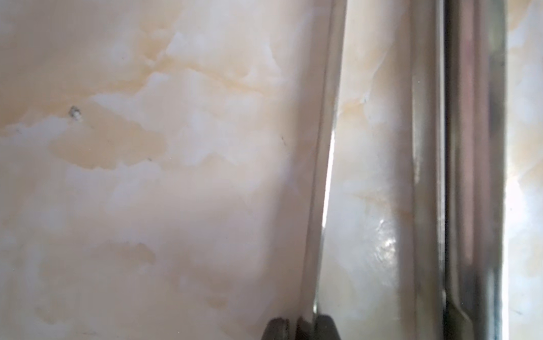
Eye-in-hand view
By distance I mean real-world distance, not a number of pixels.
Operator: What's the distance between the spot at (163, 85) and the spot at (356, 308)?
Robot: About 7.8 cm.
Operator: is the spot at (432, 294) further away than 20 cm from cam
Robot: No.
Operator: Find the distance between the spot at (163, 85) and the camera.
Robot: About 8.9 cm.
Operator: Are the camera and the spot at (147, 152) less than 22 cm apart?
Robot: Yes.
